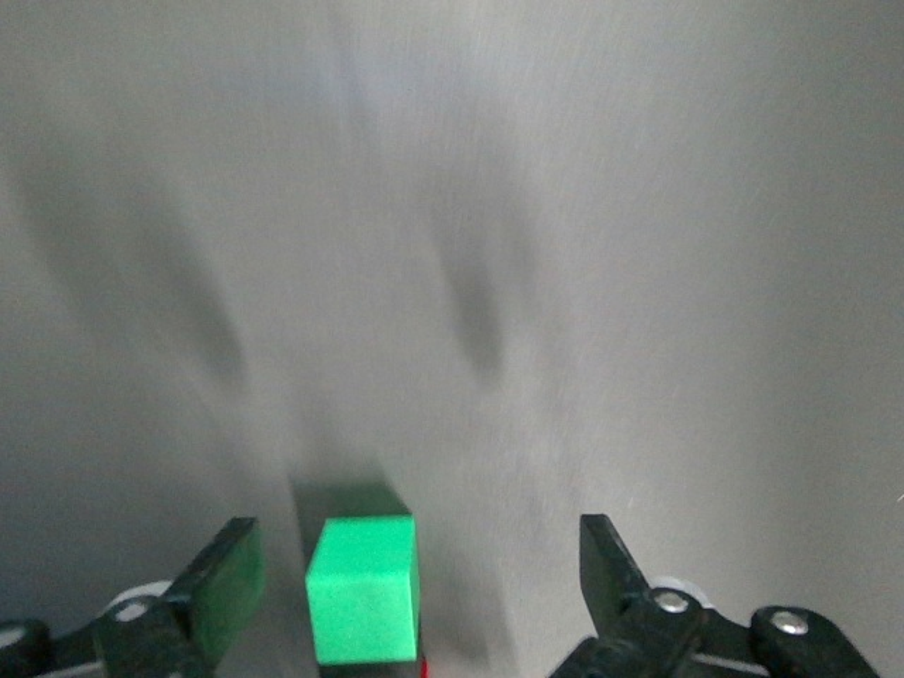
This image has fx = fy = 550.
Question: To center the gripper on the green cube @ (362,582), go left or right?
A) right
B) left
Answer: B)

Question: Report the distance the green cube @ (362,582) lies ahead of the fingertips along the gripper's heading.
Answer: 11 mm.

